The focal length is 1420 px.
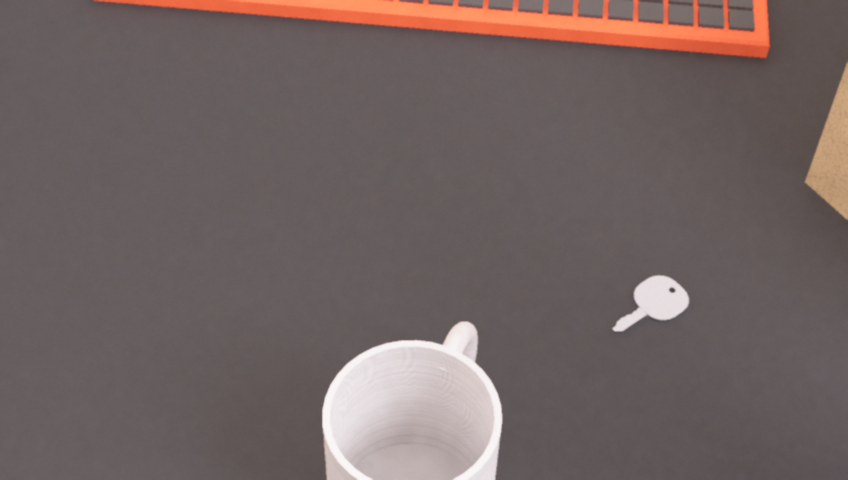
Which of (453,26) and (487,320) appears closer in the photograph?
(487,320)

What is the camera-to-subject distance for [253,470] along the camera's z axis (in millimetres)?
710

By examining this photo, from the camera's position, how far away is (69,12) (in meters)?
0.91

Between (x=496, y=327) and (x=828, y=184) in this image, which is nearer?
(x=496, y=327)

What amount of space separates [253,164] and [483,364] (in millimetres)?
191

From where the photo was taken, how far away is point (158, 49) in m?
0.89

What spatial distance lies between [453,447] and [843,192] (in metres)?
0.28

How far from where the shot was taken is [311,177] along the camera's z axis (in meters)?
0.83

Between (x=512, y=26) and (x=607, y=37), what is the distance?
2.37 inches

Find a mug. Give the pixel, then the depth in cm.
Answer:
[413,413], 69.3 cm

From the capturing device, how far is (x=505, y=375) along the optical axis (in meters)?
0.75

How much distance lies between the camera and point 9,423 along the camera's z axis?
72.4cm

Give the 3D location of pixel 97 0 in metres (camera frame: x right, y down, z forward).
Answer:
(-0.211, -0.155, 0.916)

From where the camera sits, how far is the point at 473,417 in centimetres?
66.7

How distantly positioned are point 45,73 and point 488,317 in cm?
32.4

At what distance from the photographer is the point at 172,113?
0.86 m

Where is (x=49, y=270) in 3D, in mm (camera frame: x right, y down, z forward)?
(-207, 17, 784)

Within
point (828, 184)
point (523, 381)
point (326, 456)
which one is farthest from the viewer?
point (828, 184)
